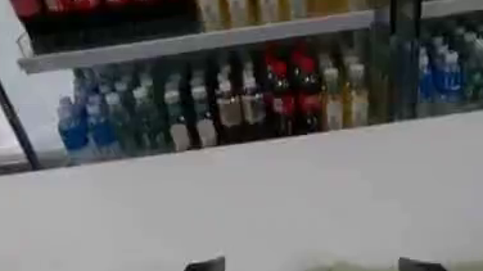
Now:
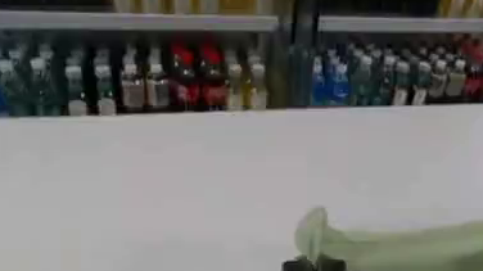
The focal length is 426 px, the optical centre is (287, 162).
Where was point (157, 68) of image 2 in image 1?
[251, 83]
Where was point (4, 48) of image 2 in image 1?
[112, 81]
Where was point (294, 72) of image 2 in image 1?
[397, 68]
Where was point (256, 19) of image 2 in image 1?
[349, 17]
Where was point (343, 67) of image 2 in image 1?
[453, 55]
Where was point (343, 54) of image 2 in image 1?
[452, 41]
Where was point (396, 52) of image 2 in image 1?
out of view
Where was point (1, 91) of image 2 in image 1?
[111, 123]
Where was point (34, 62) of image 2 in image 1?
[136, 92]
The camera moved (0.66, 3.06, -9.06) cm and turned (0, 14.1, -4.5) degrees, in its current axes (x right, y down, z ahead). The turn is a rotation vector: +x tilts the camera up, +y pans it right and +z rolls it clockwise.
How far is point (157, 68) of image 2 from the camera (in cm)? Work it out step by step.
Match in image 1: (251, 83)
Lens distortion: small
Without the rotation = (251, 83) rotated by (0, -14.1, 4.5) degrees = (148, 72)
Shift in x = 148 − 157 = -9 px, too small to triangulate
Depth ≈ 117.8 cm
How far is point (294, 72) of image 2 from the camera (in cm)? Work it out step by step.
Match in image 1: (397, 68)
Lens distortion: small
Without the rotation = (397, 68) rotated by (0, -14.1, 4.5) degrees = (297, 76)
Shift in y = 76 − 72 = 4 px, too small to triangulate
Depth ≈ 119.9 cm
